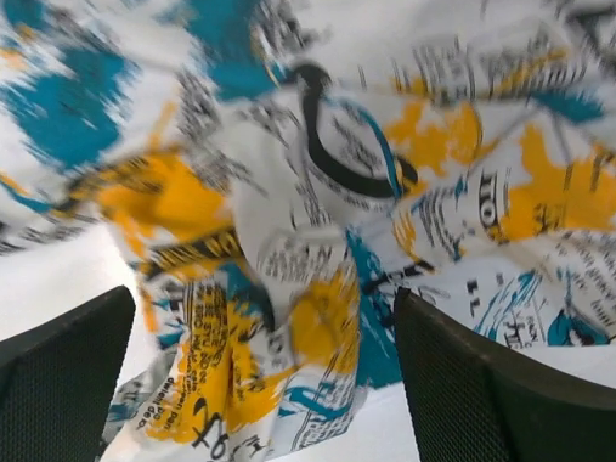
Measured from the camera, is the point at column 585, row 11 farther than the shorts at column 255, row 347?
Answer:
yes
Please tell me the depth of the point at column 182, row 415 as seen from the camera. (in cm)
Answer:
approximately 19.0 cm
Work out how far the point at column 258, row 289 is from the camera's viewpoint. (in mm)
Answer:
approximately 204 mm
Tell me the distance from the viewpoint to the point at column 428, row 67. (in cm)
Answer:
approximately 25.4 cm
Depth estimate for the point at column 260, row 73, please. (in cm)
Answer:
approximately 26.2 cm
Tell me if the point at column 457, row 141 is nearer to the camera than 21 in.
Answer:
yes
